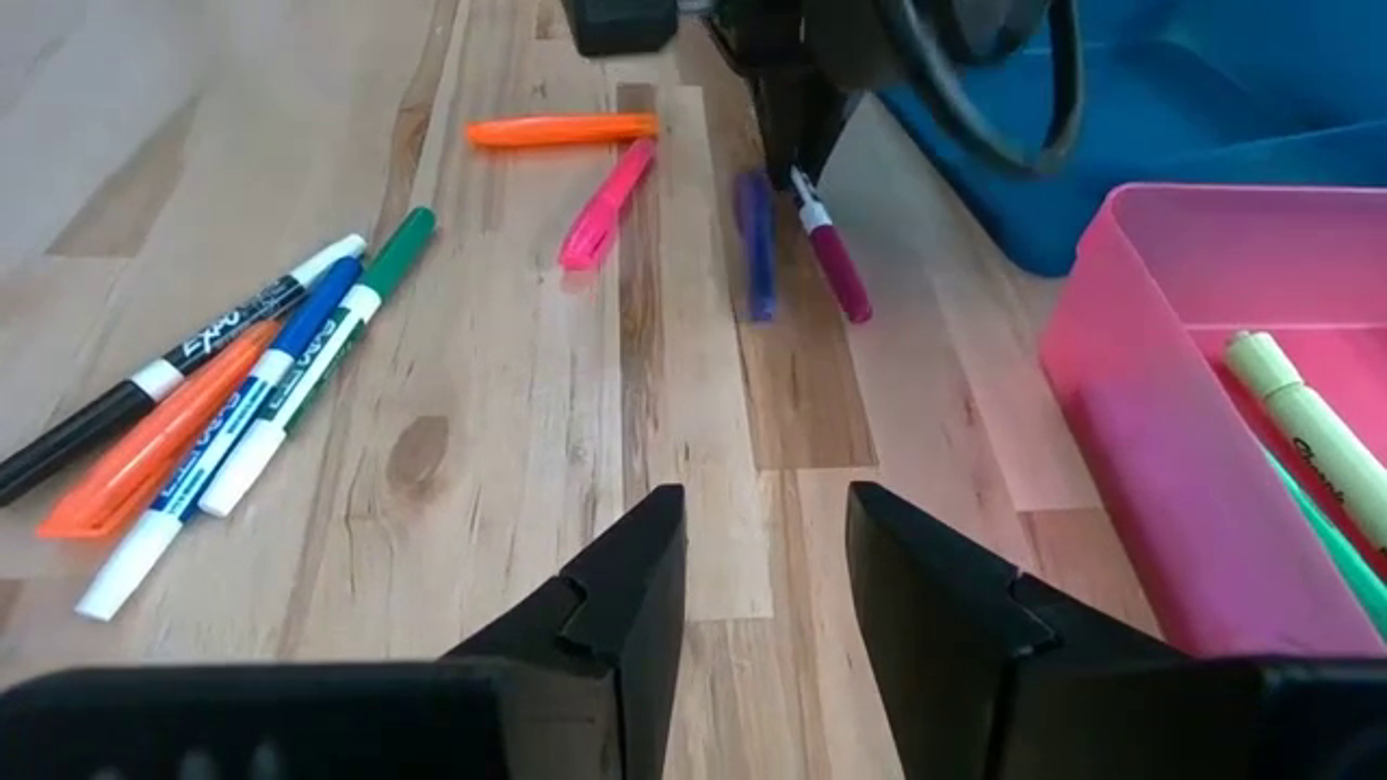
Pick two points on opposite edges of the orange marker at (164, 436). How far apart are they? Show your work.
Physical size ≈ 1.5 cm
Edge pixels: (146, 418), (183, 455)
Size in pixels = √((183 - 146)² + (455 - 418)²) = 52 px
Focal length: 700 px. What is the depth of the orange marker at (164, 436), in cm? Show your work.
Distance = focal length × physical size / size in pixels = 700 × 1.5 / 52 = 20.2 cm
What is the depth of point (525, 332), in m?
0.261
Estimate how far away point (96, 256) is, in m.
0.261
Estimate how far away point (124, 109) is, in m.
0.312
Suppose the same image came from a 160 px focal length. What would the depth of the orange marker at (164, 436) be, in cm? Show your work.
Distance = focal length × physical size / size in pixels = 160 × 1.5 / 52 = 4.6 cm
